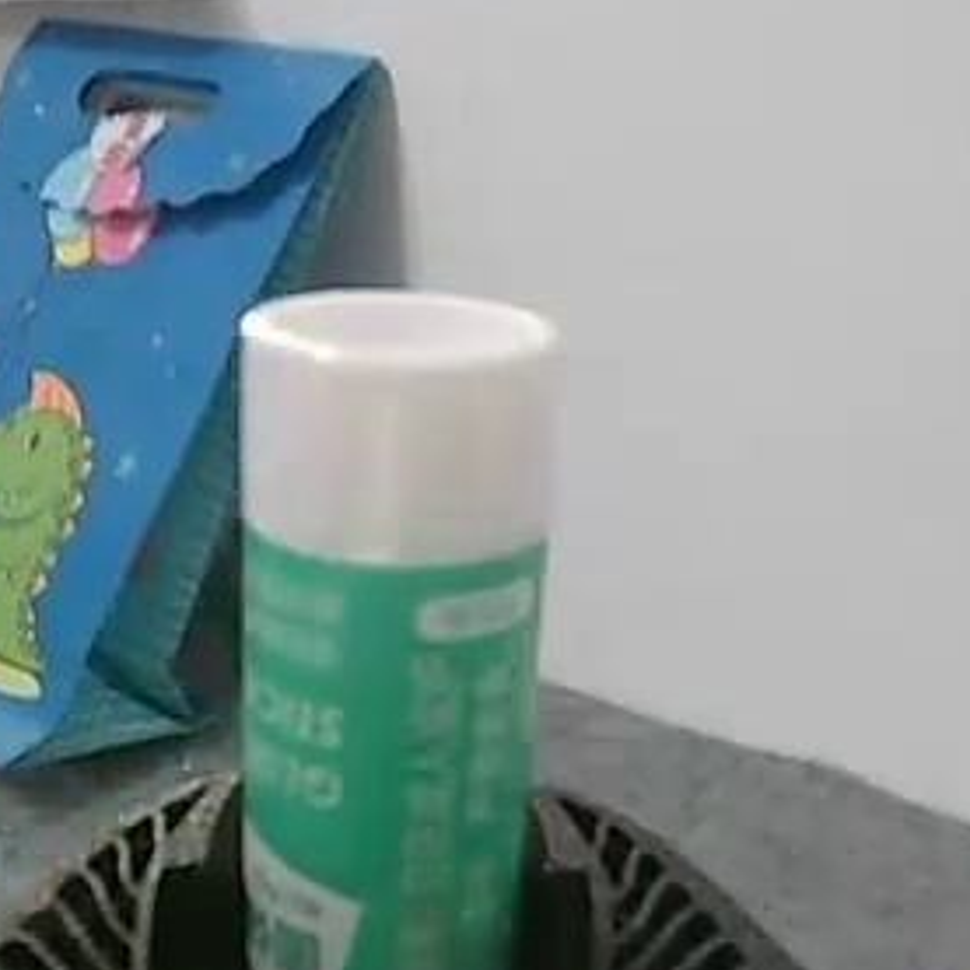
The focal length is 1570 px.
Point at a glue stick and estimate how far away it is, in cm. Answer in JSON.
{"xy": [393, 695], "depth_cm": 10.5}
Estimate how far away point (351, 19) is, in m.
0.543
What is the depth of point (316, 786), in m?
0.109
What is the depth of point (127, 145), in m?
0.577
